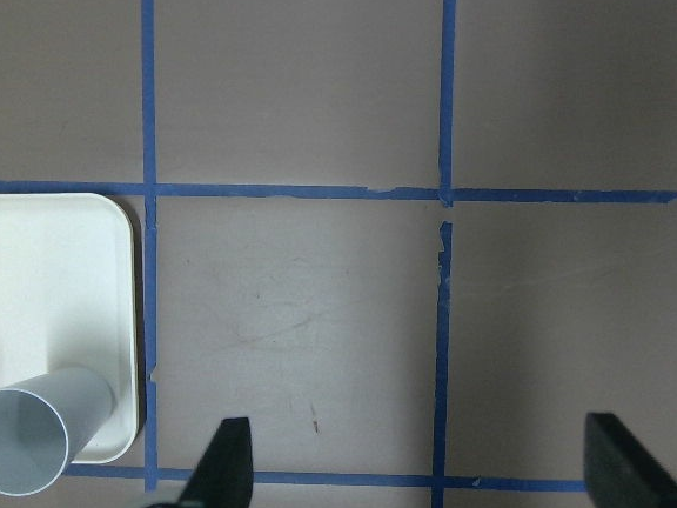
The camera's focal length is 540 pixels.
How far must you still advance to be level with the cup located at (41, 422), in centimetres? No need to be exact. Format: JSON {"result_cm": 26}
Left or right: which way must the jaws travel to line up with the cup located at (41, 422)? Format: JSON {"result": "left"}
